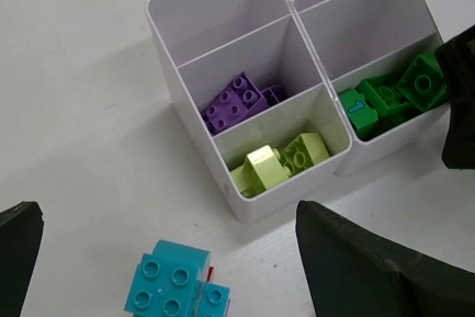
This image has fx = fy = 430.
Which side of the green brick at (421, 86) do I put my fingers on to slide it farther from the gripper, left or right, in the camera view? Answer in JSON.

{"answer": "left"}

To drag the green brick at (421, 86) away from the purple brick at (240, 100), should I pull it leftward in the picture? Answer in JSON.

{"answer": "no"}

